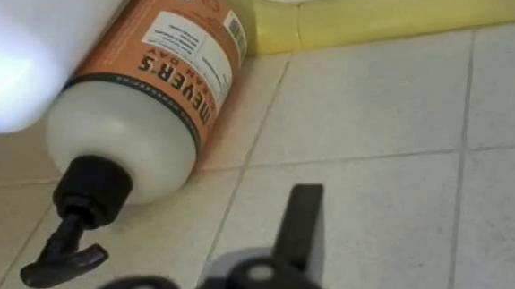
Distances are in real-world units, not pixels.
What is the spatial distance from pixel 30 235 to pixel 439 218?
0.21 meters

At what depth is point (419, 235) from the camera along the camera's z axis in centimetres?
26.0

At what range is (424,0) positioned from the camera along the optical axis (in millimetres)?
355

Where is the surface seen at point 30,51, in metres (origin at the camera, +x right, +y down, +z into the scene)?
(-0.088, -0.037, 0.279)

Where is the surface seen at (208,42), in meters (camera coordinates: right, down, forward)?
(-0.023, -0.051, 0.340)

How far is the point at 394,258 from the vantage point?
0.26 m

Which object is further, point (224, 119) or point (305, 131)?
point (224, 119)

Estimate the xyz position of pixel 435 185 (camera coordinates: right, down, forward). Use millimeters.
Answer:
(76, 18, 275)

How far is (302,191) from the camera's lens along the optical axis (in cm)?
15.0

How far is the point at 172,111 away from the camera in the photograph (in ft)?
1.00

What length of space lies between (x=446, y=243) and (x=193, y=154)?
12.8 centimetres

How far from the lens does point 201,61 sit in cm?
33.2

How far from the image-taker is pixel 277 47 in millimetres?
396

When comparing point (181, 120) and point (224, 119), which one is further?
point (224, 119)

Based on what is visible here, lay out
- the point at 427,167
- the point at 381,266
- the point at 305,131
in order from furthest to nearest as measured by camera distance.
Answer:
the point at 305,131 > the point at 427,167 > the point at 381,266

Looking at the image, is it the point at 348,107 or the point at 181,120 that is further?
the point at 348,107

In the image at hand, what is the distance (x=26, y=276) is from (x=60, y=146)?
6.1 centimetres

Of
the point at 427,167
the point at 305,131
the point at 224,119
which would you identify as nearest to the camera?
the point at 427,167

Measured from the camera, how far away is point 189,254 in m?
0.30

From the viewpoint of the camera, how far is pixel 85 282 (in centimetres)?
31.8

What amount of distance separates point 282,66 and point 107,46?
104 mm

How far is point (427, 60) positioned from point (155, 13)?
0.14 meters
